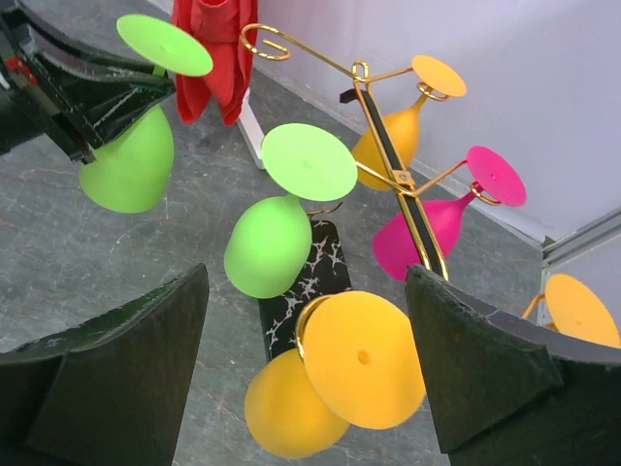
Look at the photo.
How far does the hand need to go straight ahead to be even with the red cloth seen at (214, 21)? Roughly is fine. Say it as you would aloud.
thirty-four centimetres
Say whether the arm needs to shift left or right to align with the red cloth.
left
